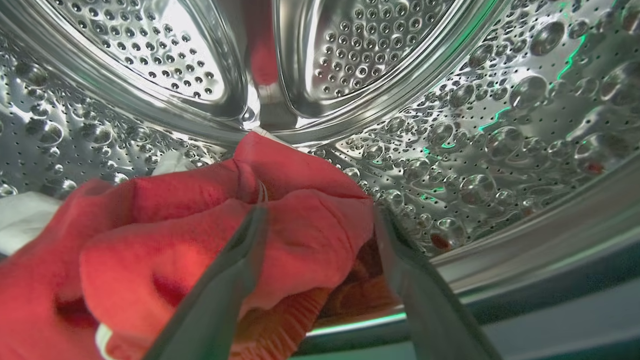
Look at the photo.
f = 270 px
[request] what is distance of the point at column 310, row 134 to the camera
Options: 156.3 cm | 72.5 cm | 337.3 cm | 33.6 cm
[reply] 33.6 cm
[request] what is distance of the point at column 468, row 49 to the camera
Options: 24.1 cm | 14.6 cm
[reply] 24.1 cm
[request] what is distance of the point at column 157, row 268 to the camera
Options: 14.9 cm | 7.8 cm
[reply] 7.8 cm
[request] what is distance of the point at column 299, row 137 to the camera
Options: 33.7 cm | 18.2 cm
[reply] 33.7 cm
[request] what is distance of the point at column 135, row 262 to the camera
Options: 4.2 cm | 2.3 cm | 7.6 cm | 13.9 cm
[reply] 7.6 cm
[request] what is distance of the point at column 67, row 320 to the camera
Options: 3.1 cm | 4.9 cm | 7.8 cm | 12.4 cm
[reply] 7.8 cm
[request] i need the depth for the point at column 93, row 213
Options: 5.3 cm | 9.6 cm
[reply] 9.6 cm
